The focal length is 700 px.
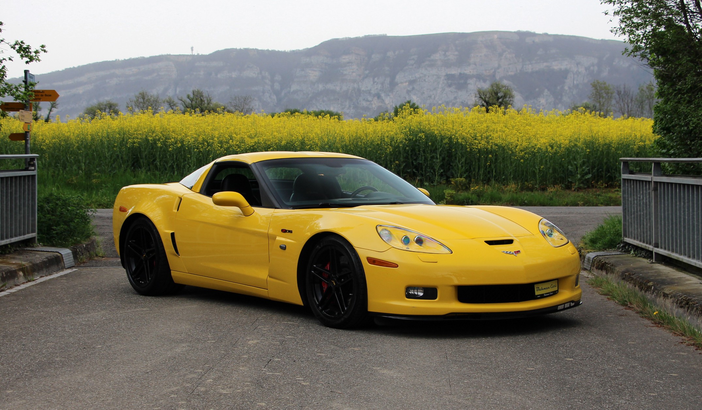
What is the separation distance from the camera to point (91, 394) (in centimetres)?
356

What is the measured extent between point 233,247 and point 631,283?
3.58m

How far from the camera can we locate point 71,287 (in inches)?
277

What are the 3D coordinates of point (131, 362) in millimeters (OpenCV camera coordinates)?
(-1315, 940, 4180)

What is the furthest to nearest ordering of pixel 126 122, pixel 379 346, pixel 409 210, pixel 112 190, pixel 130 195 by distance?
pixel 126 122
pixel 112 190
pixel 130 195
pixel 409 210
pixel 379 346

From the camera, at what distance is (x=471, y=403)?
11.1ft

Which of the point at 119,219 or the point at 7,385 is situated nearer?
the point at 7,385

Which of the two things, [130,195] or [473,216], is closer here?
[473,216]

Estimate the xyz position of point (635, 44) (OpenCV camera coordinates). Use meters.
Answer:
(3.66, -2.06, 8.98)

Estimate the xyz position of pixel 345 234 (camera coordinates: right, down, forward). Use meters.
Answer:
(-0.04, 0.21, 4.95)

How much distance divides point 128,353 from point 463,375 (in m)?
2.09

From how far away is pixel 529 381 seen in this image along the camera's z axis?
3734mm

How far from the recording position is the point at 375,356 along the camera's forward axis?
167 inches

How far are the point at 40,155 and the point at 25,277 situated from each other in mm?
13947

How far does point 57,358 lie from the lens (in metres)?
4.34

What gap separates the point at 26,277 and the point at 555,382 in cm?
581

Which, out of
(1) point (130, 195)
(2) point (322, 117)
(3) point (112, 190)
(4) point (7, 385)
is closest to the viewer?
(4) point (7, 385)

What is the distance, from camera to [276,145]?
67.6 feet

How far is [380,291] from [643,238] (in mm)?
3690

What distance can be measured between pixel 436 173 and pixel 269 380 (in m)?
15.4

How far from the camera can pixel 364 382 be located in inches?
147

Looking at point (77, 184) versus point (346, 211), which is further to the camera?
point (77, 184)

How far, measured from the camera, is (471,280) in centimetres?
464
